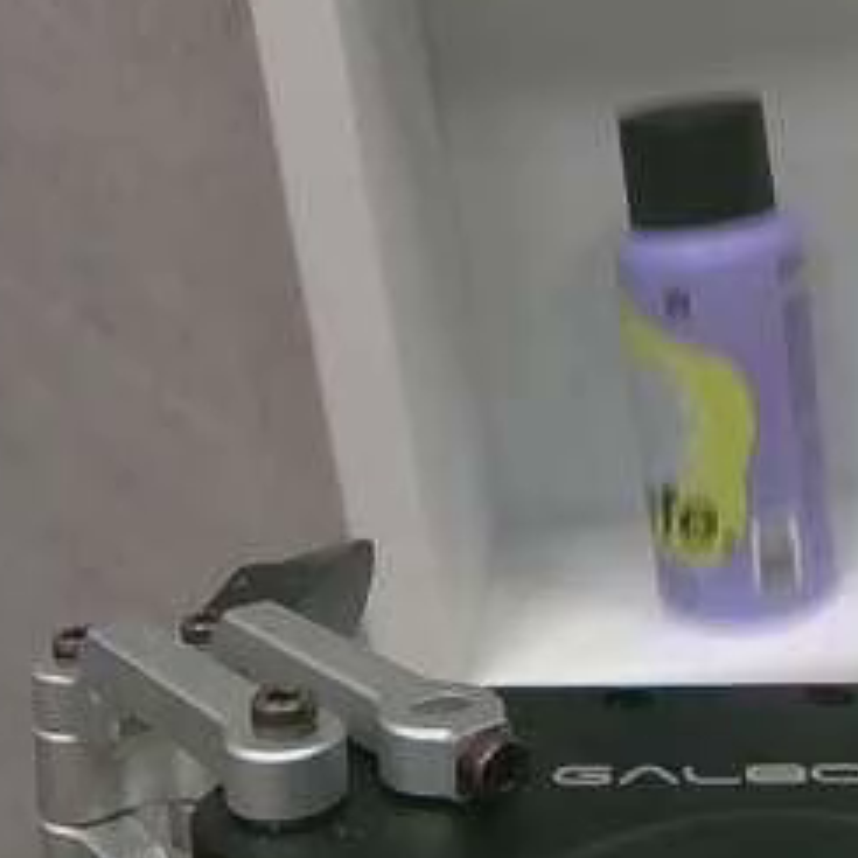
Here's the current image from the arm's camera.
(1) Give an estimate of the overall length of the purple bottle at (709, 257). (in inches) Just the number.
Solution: 4.7
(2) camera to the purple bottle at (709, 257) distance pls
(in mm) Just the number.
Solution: 301
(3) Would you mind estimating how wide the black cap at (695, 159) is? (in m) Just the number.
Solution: 0.033
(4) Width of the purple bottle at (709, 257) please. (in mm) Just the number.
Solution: 39
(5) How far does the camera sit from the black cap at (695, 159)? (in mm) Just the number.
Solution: 301
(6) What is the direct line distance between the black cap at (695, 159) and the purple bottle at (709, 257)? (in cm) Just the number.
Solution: 2.2
